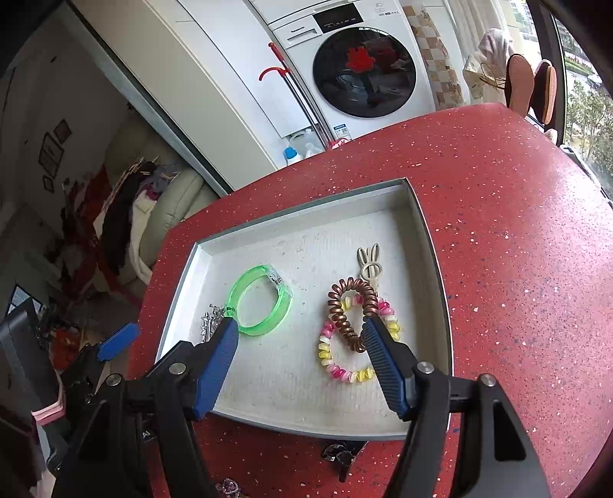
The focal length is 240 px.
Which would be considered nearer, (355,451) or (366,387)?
(355,451)

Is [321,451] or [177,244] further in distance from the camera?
[177,244]

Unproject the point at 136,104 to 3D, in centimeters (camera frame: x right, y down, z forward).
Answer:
(-72.3, -69.9, 67.4)

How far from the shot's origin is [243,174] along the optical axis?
1.029m

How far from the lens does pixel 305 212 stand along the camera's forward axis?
25.1cm

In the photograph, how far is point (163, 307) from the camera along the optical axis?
1.133ft

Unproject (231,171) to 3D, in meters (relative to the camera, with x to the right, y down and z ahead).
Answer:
(-0.323, -0.421, 1.015)

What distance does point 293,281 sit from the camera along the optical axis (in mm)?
235

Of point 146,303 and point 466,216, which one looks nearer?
point 466,216

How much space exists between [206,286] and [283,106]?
1.094 meters

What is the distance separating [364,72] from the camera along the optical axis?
2.598 ft

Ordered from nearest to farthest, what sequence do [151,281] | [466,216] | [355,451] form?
1. [355,451]
2. [466,216]
3. [151,281]

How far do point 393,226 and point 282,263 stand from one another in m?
0.123

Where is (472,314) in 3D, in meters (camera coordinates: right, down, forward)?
(0.130, 0.040, 0.140)

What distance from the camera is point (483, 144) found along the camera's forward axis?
20.9 centimetres

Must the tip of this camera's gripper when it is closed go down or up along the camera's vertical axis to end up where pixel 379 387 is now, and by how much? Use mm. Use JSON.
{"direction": "down", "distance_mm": 53}

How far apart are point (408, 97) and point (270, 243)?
112.1 cm

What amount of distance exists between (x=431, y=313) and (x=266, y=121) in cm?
119.2

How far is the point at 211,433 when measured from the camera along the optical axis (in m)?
0.181

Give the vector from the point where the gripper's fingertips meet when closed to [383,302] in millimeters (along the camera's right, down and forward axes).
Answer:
(63, -5, 43)

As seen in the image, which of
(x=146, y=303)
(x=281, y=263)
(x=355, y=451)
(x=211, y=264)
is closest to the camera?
(x=355, y=451)

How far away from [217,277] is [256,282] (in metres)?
0.076

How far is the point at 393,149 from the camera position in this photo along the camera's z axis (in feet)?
0.931

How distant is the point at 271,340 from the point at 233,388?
0.206 ft

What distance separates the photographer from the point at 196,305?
29.5cm

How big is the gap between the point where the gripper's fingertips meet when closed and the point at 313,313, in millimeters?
77

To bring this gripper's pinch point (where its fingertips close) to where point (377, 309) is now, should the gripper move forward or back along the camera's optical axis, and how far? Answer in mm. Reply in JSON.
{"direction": "forward", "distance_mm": 40}
